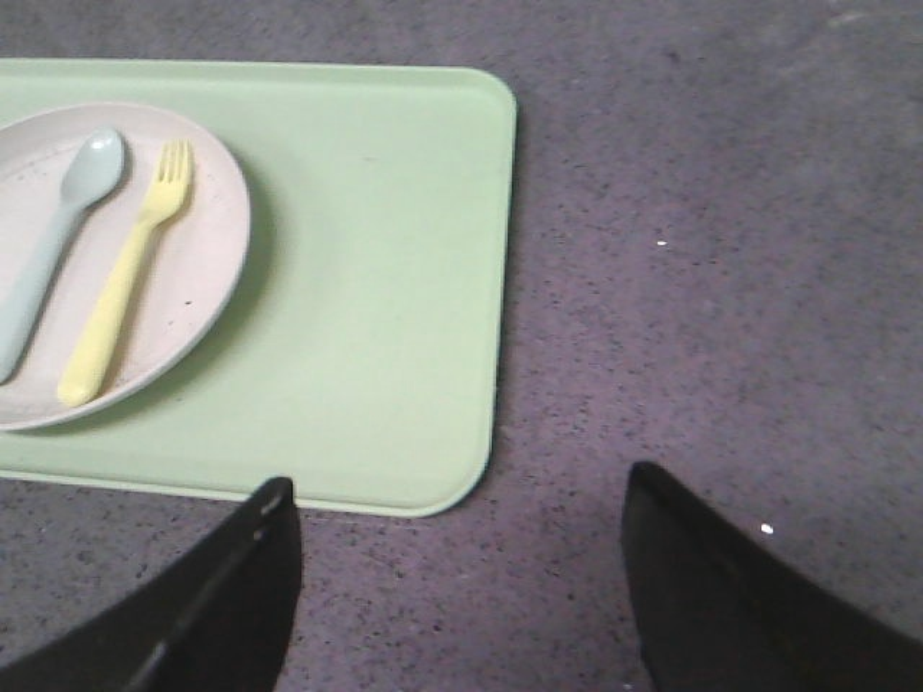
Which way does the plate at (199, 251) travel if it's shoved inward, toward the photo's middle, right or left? right
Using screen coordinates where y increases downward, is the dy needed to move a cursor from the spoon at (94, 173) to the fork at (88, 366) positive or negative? positive
